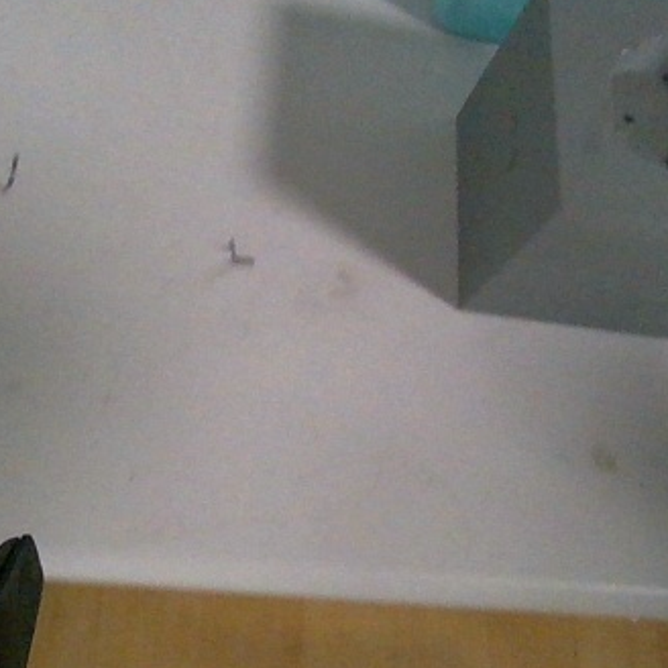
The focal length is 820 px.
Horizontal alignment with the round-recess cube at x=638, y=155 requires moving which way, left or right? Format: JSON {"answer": "right"}
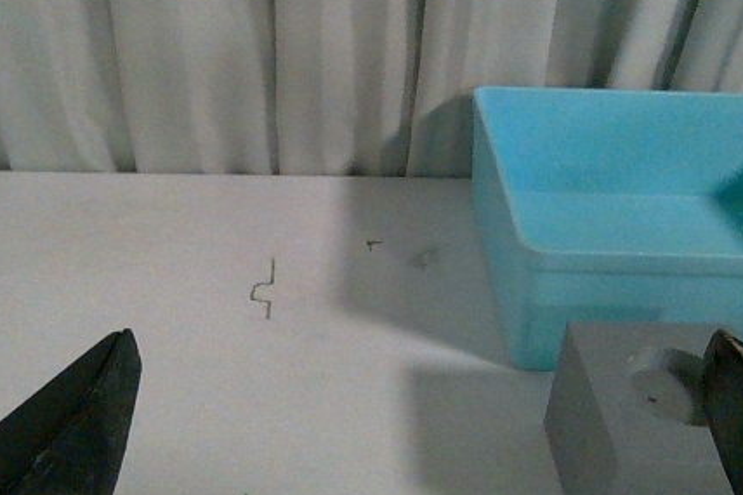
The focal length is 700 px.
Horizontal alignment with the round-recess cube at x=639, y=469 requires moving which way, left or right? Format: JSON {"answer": "right"}
